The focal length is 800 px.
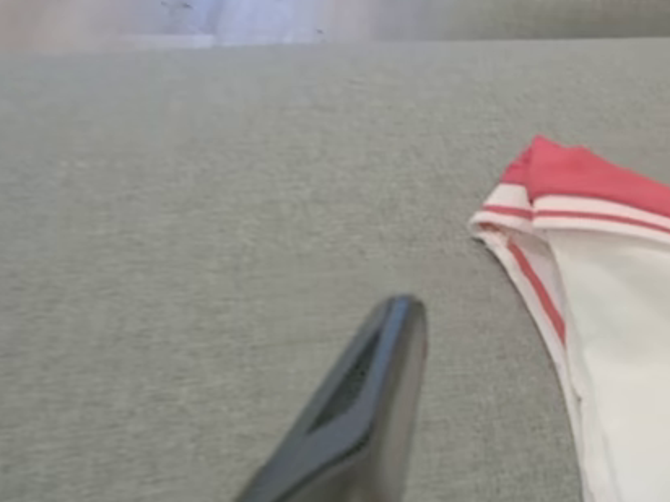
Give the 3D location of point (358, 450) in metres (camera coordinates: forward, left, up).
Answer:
(0.081, -0.002, -0.020)

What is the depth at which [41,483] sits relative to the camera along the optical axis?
0.654 feet

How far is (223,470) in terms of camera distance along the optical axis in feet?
0.64

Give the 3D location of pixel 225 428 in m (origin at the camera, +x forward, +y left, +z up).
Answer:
(0.204, 0.025, -0.042)

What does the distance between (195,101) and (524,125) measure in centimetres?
12.6

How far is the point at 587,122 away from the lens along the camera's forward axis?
296mm

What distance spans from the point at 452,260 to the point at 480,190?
0.04m

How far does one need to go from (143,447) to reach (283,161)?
11.8 centimetres

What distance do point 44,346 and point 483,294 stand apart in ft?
0.37

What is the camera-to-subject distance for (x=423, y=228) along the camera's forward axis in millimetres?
251

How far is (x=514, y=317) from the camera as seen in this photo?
0.717 ft

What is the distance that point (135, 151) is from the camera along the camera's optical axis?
0.30 meters

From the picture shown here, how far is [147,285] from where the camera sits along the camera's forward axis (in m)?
0.24

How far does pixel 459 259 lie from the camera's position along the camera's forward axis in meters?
0.24

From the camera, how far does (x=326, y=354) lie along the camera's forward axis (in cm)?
21.7

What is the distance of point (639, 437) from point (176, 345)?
122 mm

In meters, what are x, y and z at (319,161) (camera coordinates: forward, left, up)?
(0.287, 0.004, 0.031)
